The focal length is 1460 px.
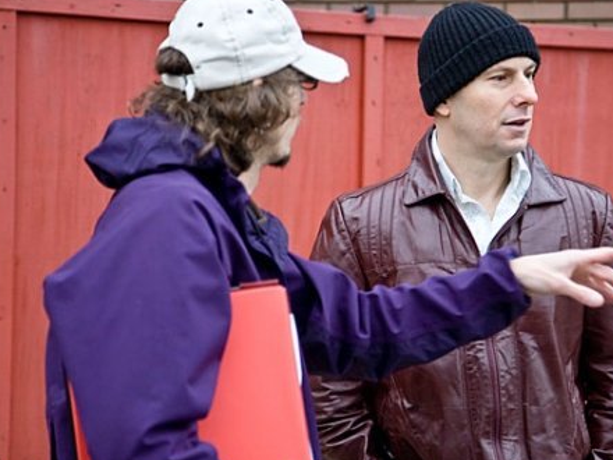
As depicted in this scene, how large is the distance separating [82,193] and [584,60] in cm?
202

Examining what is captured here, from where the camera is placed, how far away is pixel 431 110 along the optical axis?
353 cm

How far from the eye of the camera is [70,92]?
5077 mm

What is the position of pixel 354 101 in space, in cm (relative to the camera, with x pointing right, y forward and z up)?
(18, 539, 47)

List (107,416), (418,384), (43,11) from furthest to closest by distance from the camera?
(43,11) > (418,384) > (107,416)

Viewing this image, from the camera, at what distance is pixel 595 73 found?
568 centimetres

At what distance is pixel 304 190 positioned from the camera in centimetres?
535

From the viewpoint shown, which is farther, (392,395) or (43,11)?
(43,11)

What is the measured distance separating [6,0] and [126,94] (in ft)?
1.72

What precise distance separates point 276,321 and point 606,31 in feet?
12.4

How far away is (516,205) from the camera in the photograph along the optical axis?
3363 mm

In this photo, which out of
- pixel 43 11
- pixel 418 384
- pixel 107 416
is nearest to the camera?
pixel 107 416

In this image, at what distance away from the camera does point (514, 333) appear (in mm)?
3234

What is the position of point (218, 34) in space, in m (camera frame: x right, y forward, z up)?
(-0.14, 2.35, 0.31)

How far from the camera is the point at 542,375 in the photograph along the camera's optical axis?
3255 mm

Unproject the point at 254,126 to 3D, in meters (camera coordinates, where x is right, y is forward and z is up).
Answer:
(-0.08, 2.38, 0.17)

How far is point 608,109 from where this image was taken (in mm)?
5682

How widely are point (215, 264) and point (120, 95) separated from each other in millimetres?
3124

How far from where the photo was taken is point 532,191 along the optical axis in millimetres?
3372

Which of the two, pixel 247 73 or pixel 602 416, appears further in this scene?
pixel 602 416

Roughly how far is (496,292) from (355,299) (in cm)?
25

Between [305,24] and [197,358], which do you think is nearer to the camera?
[197,358]

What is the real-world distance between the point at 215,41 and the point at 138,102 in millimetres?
222
